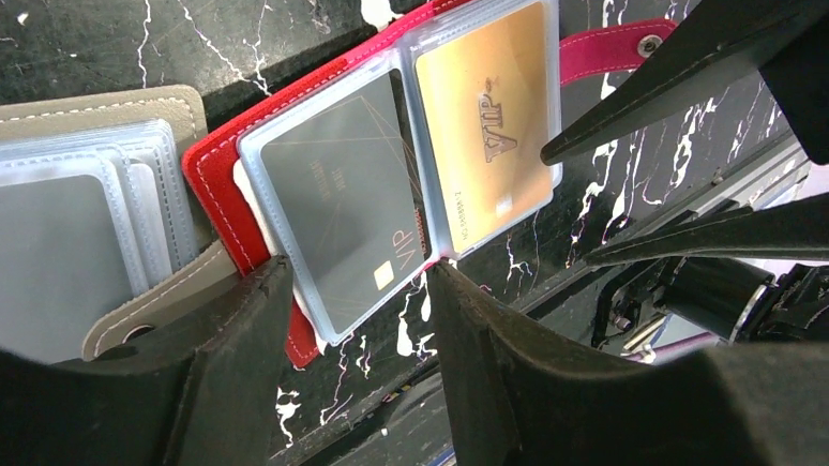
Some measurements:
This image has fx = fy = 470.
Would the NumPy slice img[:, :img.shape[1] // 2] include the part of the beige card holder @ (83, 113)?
yes
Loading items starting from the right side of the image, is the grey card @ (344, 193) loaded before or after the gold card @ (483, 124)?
after
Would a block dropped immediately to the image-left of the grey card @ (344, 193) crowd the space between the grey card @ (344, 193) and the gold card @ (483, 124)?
no
